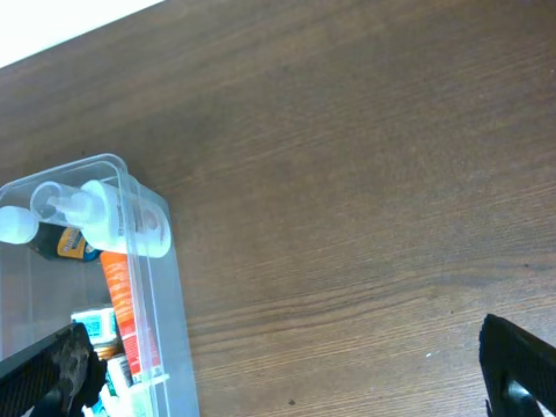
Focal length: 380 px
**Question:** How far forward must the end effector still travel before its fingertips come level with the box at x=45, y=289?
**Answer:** 8.9 inches

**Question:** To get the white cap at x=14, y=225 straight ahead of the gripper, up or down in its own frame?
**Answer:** down

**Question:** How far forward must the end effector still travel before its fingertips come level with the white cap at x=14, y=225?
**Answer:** 7.8 inches

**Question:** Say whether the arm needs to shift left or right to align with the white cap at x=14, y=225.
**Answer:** left

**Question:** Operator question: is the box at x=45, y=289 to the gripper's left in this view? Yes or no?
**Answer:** yes

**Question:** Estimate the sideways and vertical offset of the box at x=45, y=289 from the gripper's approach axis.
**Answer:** 8.7 inches to the left, 6.1 inches down

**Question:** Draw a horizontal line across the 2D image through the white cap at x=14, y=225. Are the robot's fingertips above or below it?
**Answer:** below

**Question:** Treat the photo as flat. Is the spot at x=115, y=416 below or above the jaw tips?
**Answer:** below

